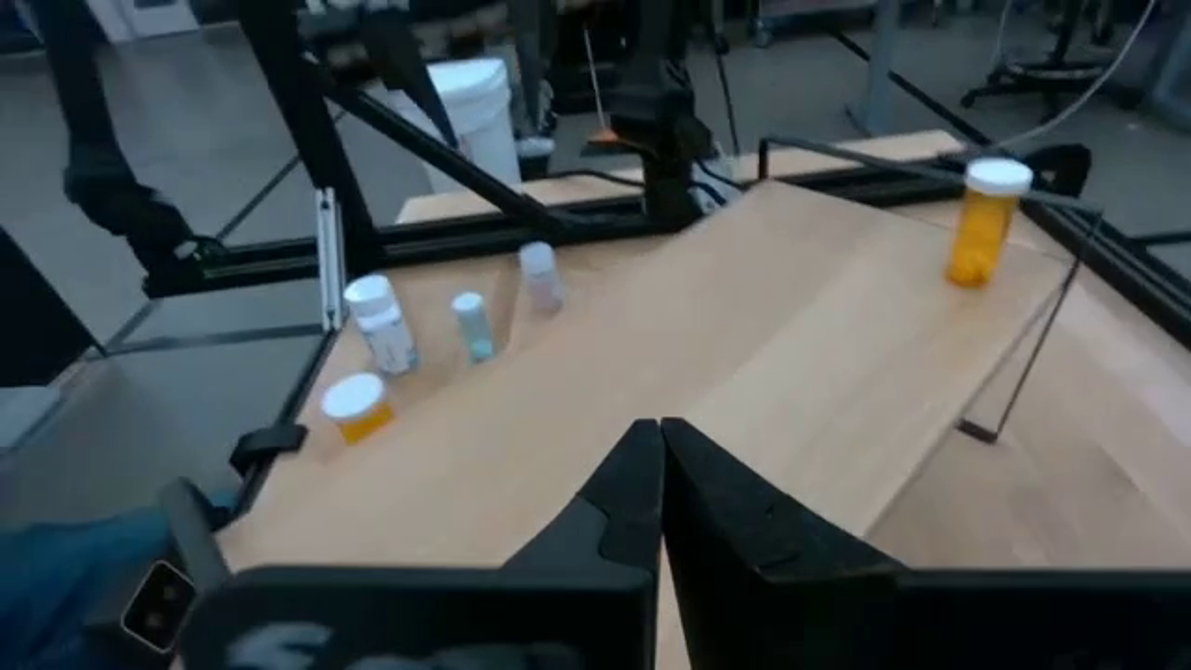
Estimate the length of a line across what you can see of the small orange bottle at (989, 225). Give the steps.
True size: about 6.4 cm
Endpoints: (978, 285), (1002, 158)
Apparent size = sqrt((1002 - 978)^2 + (285 - 158)^2) = 129 px
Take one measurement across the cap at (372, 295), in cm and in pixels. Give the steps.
True size: about 3.7 cm
Endpoints: (348, 303), (391, 289)
Apparent size = sqrt((391 - 348)^2 + (303 - 289)^2) = 45 px
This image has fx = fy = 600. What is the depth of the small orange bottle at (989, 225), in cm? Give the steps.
Distance from the camera = focal length * true size / apparent size = 600 * 6.4 / 129 = 29.8 cm
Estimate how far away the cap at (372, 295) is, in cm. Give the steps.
Distance from the camera = focal length * true size / apparent size = 600 * 3.7 / 45 = 49.3 cm
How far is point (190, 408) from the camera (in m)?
1.87
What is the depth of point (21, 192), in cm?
332.8
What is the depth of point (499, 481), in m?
0.26
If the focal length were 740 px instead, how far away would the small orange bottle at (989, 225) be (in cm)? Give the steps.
Distance from the camera = focal length * true size / apparent size = 740 * 6.4 / 129 = 36.7 cm
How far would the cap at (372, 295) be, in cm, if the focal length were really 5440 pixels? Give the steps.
Distance from the camera = focal length * true size / apparent size = 5440 * 3.7 / 45 = 447.3 cm
